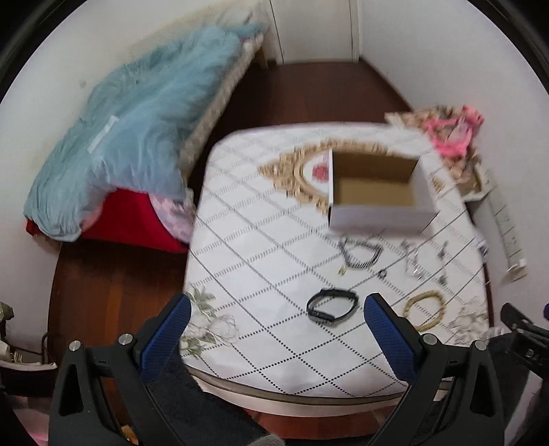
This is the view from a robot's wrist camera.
From the camera's point of view, which is nearer: the spot at pixel (181, 220) or the spot at pixel (252, 322)?
[1] the spot at pixel (181, 220) [2] the spot at pixel (252, 322)

[2] the spot at pixel (252, 322)

Along the viewing direction, how far away is the spot at pixel (148, 209)?
[1] 15.3 cm [2] 28.0 cm [3] 51.2 cm [4] 8.4 cm

[3] 51.2 cm

If I'm looking through this camera, how far away is the spot at pixel (394, 286)?
[1] 14.3 cm [2] 29.0 cm [3] 7.0 cm

[2] 29.0 cm

need distance the spot at pixel (112, 271) to the spot at pixel (181, 220)
[1] 52.4 cm [2] 81.4 cm

[2] 81.4 cm

From where this photo was taken, how far away is the spot at pixel (369, 97)?
[1] 125.5 cm [2] 87.2 cm [3] 60.6 cm

[1] 125.5 cm

Which is closer: the spot at pixel (112, 271), the spot at pixel (232, 196)?
[1] the spot at pixel (112, 271) [2] the spot at pixel (232, 196)

[2] the spot at pixel (232, 196)

